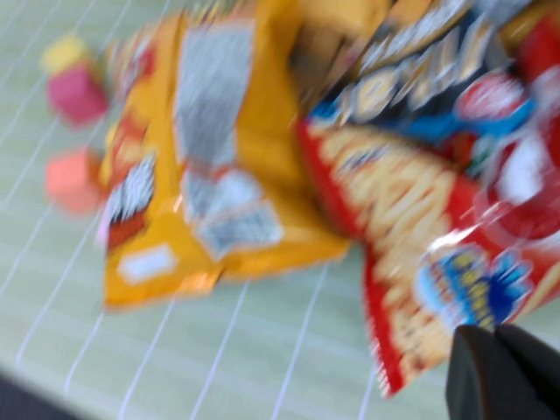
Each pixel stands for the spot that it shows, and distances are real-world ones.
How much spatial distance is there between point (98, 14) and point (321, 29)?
0.796 feet

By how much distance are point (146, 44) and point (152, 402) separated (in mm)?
241

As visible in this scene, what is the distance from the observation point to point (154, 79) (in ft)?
1.109

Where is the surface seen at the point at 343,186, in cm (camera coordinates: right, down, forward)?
(3.8, -2.0, 30.7)

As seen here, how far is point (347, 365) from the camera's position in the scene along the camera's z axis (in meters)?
0.331

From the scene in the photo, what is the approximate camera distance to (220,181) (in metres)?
0.314

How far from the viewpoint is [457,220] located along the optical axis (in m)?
0.270

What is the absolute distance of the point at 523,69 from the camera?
317mm

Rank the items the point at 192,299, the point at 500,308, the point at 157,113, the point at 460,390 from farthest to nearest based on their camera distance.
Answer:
the point at 192,299, the point at 157,113, the point at 500,308, the point at 460,390

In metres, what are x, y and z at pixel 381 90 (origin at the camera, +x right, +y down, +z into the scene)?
(0.065, -0.083, 0.336)

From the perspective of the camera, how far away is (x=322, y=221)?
0.312 meters

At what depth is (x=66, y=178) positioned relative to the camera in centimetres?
41.3

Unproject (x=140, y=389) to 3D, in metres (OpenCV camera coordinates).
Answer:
(-0.093, 0.113, 0.359)

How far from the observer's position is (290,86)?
36.8 centimetres

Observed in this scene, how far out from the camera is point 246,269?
0.316 m

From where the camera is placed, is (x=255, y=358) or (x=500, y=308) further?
(x=255, y=358)

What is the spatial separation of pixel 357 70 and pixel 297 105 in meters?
0.047

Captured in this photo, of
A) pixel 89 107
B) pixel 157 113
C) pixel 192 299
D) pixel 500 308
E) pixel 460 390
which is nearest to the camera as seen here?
pixel 460 390

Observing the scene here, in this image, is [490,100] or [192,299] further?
[192,299]

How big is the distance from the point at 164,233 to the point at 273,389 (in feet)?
0.398

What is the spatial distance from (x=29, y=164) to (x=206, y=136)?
22.7 centimetres

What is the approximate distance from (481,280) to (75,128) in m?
0.366

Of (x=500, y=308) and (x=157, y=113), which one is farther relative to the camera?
(x=157, y=113)
